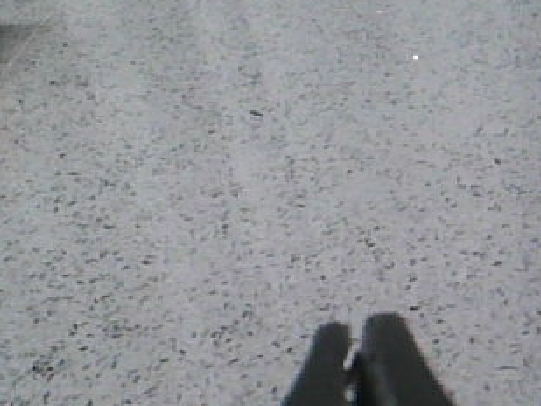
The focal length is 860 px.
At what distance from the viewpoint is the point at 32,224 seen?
1.003ft

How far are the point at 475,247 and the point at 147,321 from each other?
10.0cm

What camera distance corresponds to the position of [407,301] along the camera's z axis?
9.75 inches

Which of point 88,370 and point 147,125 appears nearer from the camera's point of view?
point 88,370

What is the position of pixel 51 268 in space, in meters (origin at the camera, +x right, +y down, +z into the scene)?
(-0.069, 0.020, 0.285)

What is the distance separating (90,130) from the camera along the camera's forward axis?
35.0cm

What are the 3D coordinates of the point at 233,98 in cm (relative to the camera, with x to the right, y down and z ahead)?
(-1.5, -4.3, 35.4)

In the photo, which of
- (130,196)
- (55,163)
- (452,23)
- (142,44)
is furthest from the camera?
(142,44)

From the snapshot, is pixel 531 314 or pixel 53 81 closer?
pixel 531 314

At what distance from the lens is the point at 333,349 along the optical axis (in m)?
0.104

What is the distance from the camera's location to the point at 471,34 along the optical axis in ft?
1.212

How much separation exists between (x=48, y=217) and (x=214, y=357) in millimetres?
96

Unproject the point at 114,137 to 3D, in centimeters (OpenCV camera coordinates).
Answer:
(-6.0, -2.6, 34.4)

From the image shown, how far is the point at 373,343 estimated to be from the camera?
4.08 inches

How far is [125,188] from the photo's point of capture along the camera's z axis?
1.031 ft

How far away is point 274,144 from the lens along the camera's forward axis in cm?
32.3

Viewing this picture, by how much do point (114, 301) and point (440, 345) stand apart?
3.91 inches

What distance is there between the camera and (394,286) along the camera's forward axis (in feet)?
0.832

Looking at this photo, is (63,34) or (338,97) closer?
(338,97)

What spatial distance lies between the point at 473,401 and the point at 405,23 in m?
0.215

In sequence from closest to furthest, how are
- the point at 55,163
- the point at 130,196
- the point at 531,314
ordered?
the point at 531,314 → the point at 130,196 → the point at 55,163

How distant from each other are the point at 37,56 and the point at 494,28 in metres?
0.210

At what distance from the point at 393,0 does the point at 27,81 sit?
171mm
